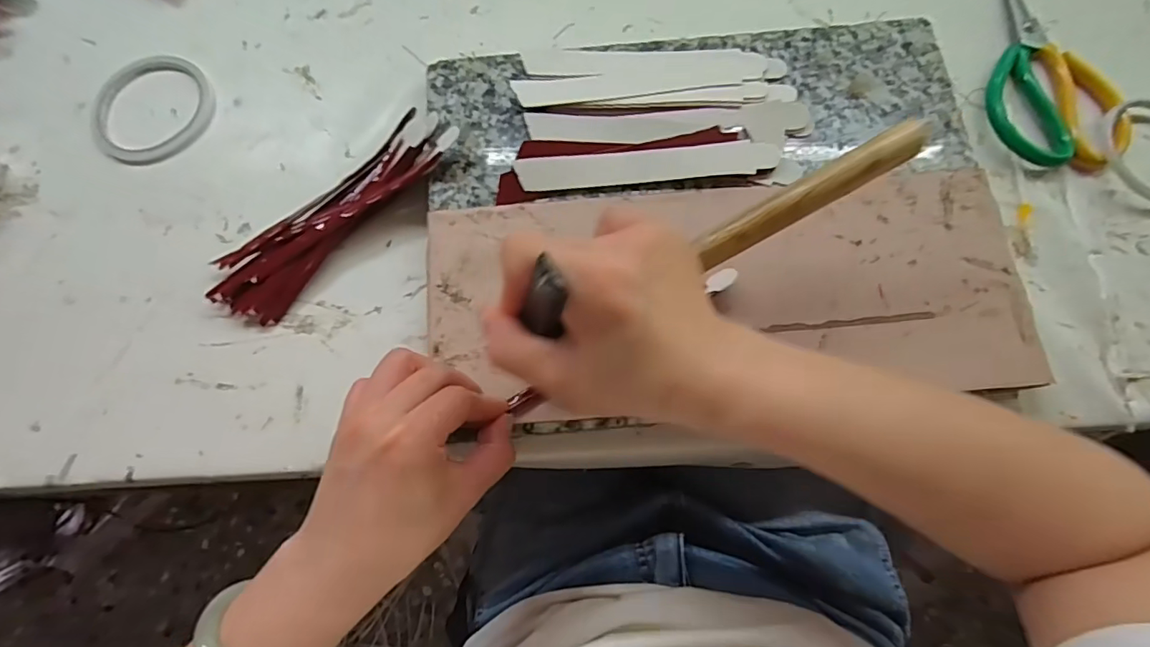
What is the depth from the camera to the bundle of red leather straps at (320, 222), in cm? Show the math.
Edge pixels: (231, 310), (431, 114)
Physical span parallel to the image plane ~ 19.6 cm
Span in pixels = sqrt((431 - 231)**2 + (310 - 114)**2) = 280 px
Focal length ~ 510 px
Distance = focal length * physical span / span in pixels = 510 * 19.6 / 280 = 35.7 cm
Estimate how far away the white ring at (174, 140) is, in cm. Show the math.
Edge pixels: (93, 110), (215, 110)
Physical span parallel to the image plane ~ 9.5 cm
Span in pixels = 215 - 93 = 122 px
Distance = focal length * physical span / span in pixels = 510 * 9.5 / 122 = 39.7 cm
